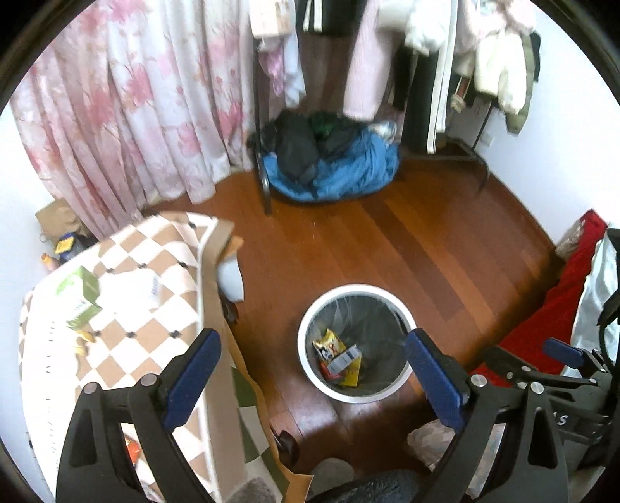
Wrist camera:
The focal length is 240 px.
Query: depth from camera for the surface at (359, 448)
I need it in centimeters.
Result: 51.5cm
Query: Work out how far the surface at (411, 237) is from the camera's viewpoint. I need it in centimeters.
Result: 92.8cm
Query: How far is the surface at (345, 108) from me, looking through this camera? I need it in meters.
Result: 0.737m
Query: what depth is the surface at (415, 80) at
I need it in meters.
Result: 0.644m
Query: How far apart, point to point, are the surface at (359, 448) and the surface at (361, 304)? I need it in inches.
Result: 17.2in
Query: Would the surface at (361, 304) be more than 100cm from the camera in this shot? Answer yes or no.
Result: No
